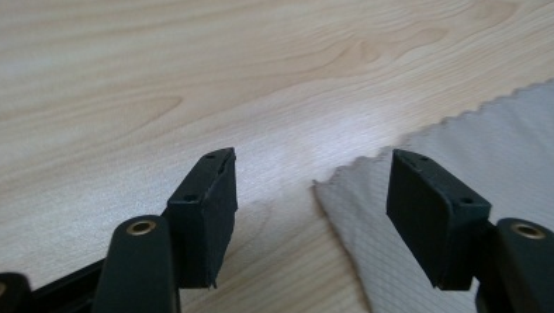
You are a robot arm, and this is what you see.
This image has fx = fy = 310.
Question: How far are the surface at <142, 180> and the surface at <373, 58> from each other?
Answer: 0.134 metres

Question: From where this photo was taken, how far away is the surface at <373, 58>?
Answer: 0.169 metres

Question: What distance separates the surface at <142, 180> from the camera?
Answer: 0.127 metres

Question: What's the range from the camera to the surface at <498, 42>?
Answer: 0.187 metres

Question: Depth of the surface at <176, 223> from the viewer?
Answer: 0.070 metres

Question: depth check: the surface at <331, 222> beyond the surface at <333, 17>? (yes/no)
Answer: No

